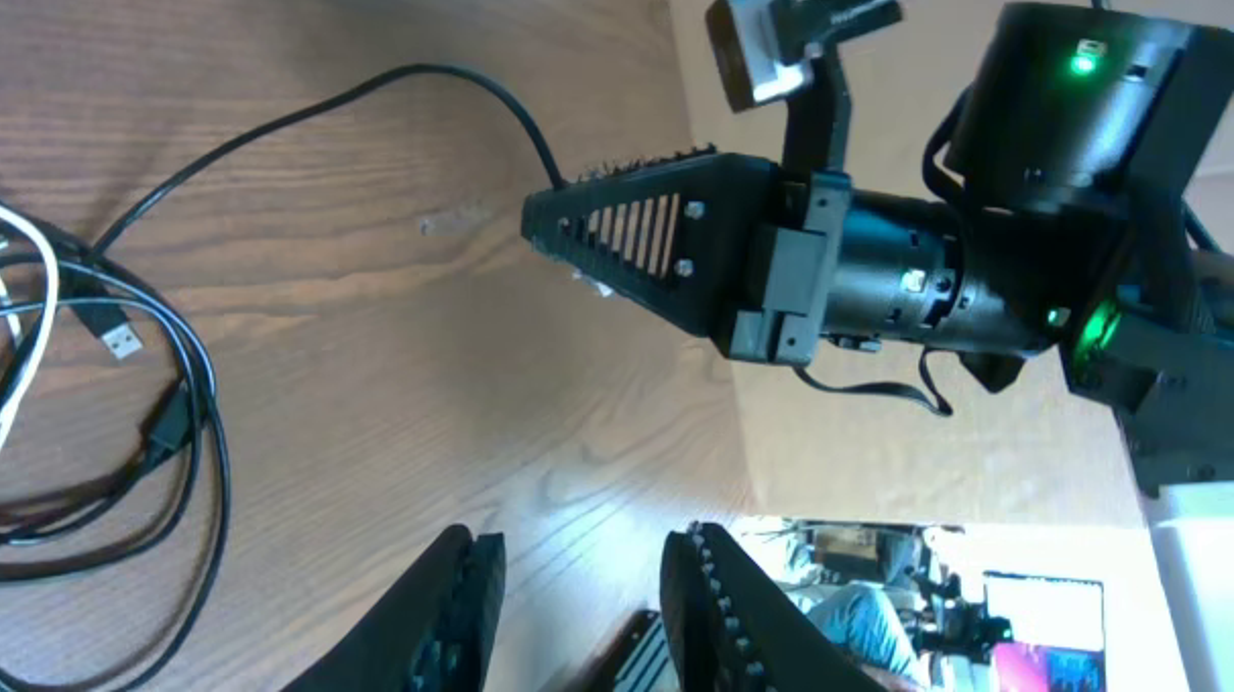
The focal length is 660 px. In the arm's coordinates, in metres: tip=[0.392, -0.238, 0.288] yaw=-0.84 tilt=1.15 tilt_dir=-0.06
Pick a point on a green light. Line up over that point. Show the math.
Green light: pixel (1082, 62)
Going straight down, the gripper lands: left of the image
Error right in the image ≈ 0.150 m
Error up in the image ≈ 0.141 m
Image right, in the arm's axes = (cos(yaw), sin(yaw)) = (cos(-0.84), sin(-0.84)) = (0.667, -0.745)
Image up, in the arm's axes = (-sin(yaw), cos(yaw)) = (0.745, 0.667)
Move = error right × image right + error up × image up = 0.150 × (0.667, -0.745) + 0.141 × (0.745, 0.667) = (0.205, -0.018) m
Goal = tip + move = (0.392, -0.238) + (0.205, -0.018) = (0.597, -0.256) m
Length of the move = √(0.205² + (-0.018)²) = 0.206 m
Lined up to begin with (within 0.02 m)? 0.206 ≥ 0.02, so no
